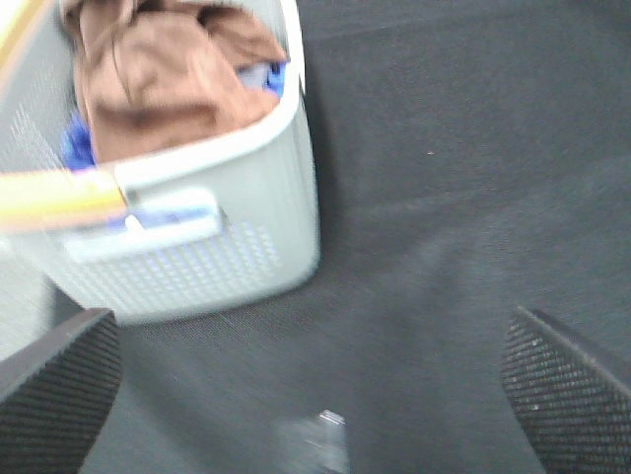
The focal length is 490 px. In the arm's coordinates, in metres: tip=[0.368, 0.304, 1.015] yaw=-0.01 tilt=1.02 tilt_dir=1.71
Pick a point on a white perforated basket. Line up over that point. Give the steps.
White perforated basket: pixel (238, 238)
Where the gripper would land: below the image
Error right in the image ≈ -0.096 m
Error up in the image ≈ 0.162 m
Image right, in the arm's axes = (cos(yaw), sin(yaw)) = (cos(-0.01), sin(-0.01)) = (1.000, -0.010)
Image up, in the arm's axes = (-sin(yaw), cos(yaw)) = (0.010, 1.000)
Move = error right × image right + error up × image up = -0.096 × (1.000, -0.010) + 0.162 × (0.010, 1.000) = (-0.094, 0.163) m
Target = tip + move = (0.368, 0.304) + (-0.094, 0.163) = (0.274, 0.467) m
Length of the move = √((-0.094)² + 0.163²) = 0.188 m
Lined up before moving (within 0.02 m)? 0.188 ≥ 0.02, so no
